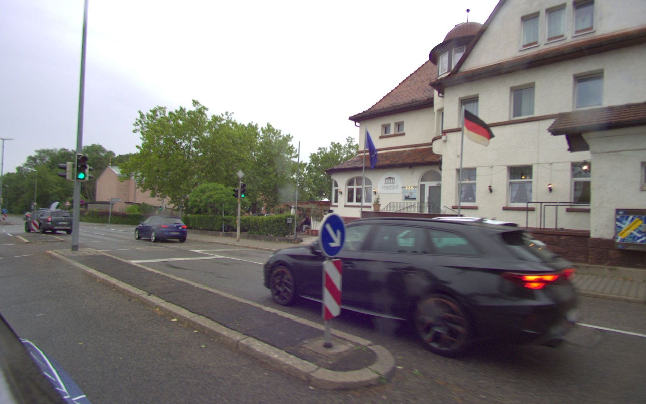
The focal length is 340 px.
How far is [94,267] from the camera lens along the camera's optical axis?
8.25m

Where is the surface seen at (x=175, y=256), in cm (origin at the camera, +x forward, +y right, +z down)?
(1235, -524, 198)

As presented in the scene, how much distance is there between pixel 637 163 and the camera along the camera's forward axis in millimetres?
8763

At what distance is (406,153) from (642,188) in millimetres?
12764

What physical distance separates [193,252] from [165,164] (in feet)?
52.4

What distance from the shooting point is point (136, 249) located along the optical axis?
14808 mm

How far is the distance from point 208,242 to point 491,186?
16.1m

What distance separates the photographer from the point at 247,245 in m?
18.2

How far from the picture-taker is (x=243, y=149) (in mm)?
31419

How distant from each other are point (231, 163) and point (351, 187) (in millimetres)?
17019

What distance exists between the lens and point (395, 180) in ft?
64.7

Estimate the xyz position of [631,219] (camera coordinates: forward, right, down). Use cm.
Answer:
(846, 790, 46)

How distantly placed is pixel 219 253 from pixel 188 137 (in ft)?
54.6

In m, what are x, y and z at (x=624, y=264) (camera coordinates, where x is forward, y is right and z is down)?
(8.70, 7.95, 1.61)

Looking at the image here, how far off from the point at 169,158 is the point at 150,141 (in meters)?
4.63

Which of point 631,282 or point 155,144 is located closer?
point 631,282

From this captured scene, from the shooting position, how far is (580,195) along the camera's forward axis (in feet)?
44.5

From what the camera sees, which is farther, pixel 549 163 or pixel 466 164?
pixel 466 164

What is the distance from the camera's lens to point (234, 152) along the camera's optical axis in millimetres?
29957

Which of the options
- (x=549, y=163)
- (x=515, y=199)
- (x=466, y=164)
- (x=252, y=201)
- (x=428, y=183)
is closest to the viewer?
(x=549, y=163)

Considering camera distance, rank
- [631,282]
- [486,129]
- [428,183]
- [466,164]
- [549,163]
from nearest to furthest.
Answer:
[631,282]
[486,129]
[549,163]
[466,164]
[428,183]

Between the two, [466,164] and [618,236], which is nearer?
[618,236]

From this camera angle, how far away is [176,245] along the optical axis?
17751 mm
